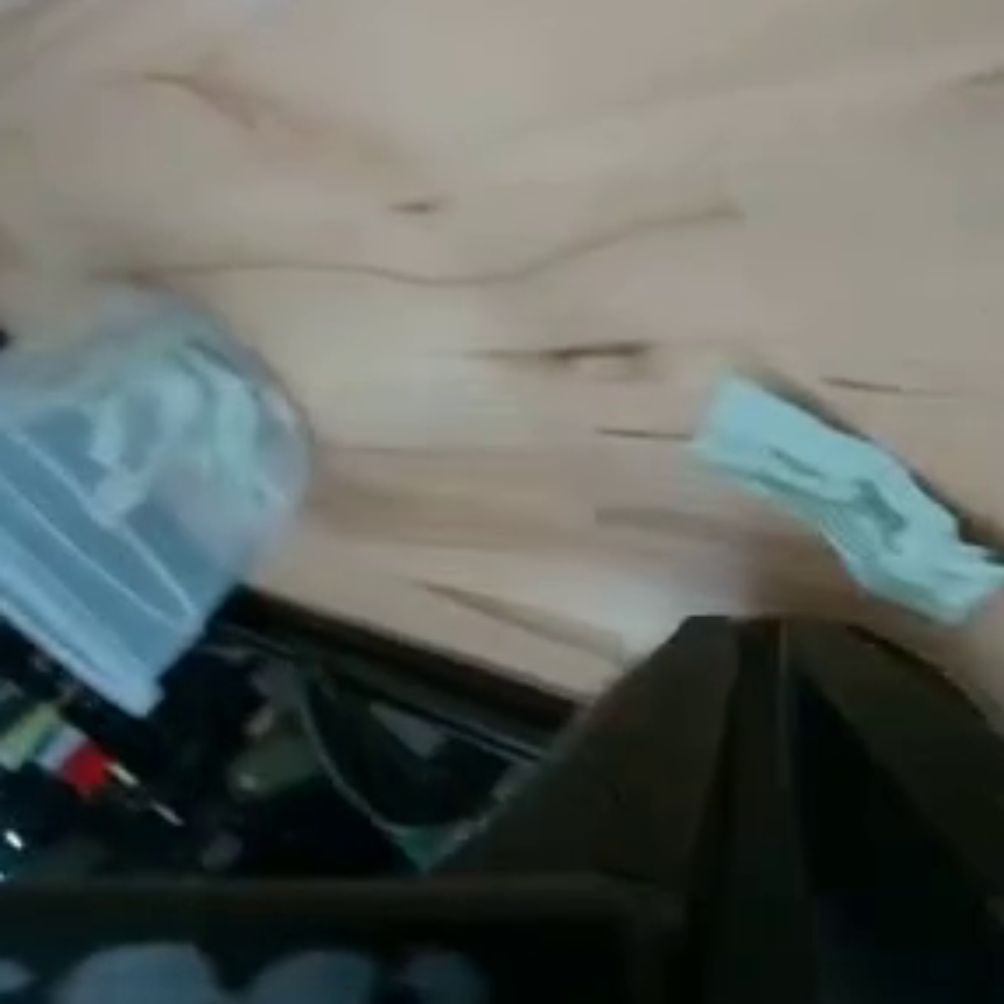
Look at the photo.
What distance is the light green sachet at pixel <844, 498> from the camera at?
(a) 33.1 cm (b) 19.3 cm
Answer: b
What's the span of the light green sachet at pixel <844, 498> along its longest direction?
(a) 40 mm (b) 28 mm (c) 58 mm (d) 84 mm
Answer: c
